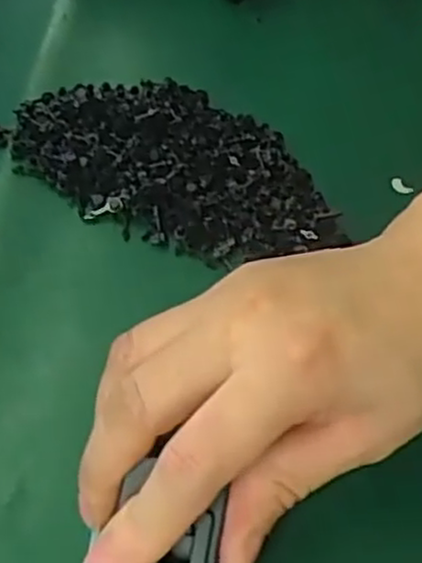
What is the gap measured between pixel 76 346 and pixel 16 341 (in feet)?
0.076

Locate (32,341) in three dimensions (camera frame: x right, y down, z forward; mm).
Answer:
(-70, 23, 284)

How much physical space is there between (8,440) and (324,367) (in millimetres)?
126

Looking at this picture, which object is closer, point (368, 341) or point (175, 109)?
point (368, 341)

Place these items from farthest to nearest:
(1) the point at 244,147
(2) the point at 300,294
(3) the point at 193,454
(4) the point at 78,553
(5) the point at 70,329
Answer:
(1) the point at 244,147 > (5) the point at 70,329 > (4) the point at 78,553 > (2) the point at 300,294 > (3) the point at 193,454

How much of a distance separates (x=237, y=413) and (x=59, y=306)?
12.5 cm

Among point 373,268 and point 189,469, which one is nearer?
point 189,469

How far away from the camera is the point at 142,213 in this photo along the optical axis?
31.8 centimetres

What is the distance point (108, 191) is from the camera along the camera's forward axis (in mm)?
322

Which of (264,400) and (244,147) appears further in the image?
(244,147)

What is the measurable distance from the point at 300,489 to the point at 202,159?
0.536 ft

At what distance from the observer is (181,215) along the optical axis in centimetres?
31.6

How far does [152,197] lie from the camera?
32.0cm

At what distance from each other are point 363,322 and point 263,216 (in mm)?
121

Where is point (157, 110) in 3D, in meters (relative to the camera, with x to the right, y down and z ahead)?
(-0.026, -0.085, 0.356)

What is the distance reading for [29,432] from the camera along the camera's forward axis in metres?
0.264

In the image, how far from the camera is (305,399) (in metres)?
0.196

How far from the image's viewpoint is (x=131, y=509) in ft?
0.655

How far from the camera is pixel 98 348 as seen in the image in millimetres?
289

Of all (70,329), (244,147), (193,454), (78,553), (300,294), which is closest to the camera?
(193,454)

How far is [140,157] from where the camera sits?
0.332 m

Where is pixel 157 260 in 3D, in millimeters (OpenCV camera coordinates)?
(-23, -9, 313)

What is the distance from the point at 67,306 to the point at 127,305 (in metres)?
0.025
